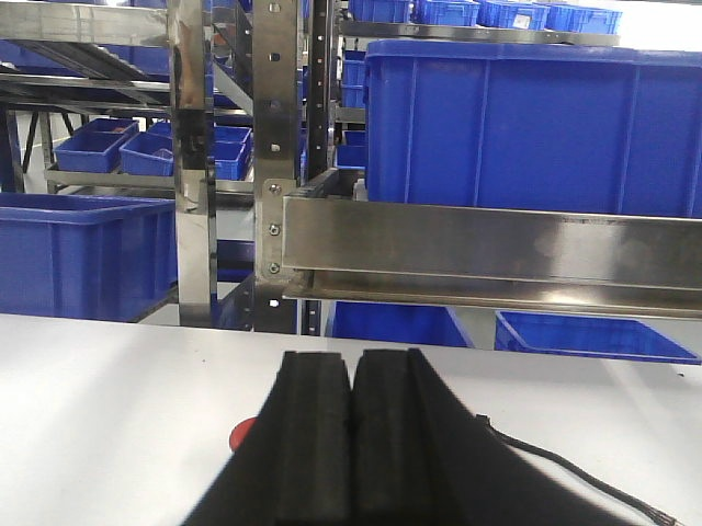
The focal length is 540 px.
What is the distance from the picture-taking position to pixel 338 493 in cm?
7.1

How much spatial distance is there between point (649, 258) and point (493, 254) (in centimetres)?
14.6

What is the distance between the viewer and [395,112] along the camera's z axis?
0.51m

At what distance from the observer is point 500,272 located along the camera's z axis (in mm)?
517

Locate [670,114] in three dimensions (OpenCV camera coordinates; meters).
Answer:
(0.293, -0.122, 0.498)

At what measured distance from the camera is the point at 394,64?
49.7 centimetres

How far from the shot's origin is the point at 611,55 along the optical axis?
484mm

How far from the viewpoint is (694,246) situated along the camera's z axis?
508 millimetres

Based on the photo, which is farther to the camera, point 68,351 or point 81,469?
point 68,351

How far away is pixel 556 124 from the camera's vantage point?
19.93 inches

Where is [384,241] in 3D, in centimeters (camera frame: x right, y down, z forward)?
(3.3, -0.5, 51.6)

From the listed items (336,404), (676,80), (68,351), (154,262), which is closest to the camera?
(336,404)

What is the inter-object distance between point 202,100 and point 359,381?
1.758ft

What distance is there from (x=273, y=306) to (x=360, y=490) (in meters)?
0.62

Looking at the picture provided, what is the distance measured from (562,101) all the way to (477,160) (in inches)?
3.62

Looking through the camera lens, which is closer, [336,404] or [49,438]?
[336,404]

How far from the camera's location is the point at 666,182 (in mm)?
513
